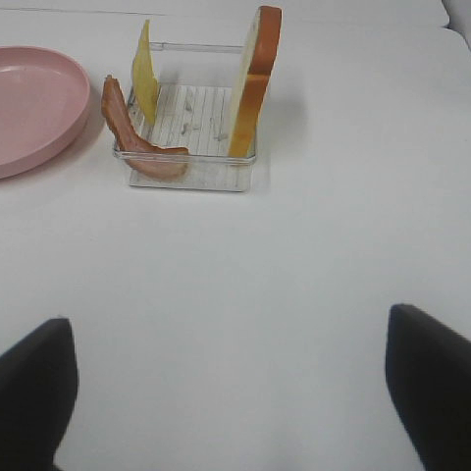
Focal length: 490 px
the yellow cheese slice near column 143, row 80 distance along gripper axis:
442 mm
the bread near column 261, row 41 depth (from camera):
422 mm
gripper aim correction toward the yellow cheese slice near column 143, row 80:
left 76 mm and up 22 mm
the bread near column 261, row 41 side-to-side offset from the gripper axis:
right 40 mm
